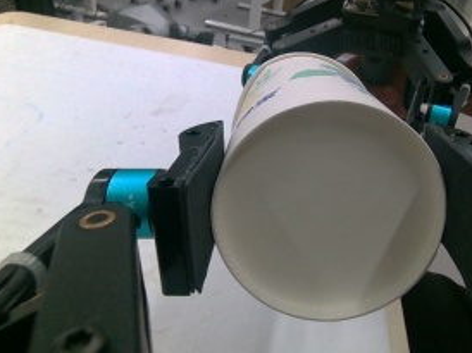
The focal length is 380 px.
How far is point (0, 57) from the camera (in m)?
0.425
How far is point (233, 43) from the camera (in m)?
2.447
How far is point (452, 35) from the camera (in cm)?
20.9
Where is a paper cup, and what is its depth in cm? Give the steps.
Location: (328, 193)
Edges: (225, 163), (443, 222)
Size in the image = √((443 - 225)² + (222 - 163)²) = 226 px
Actual size ≈ 5.1 cm
Distance = focal length · actual size / size in the image = 380 · 5.1 / 226 = 8.6 cm
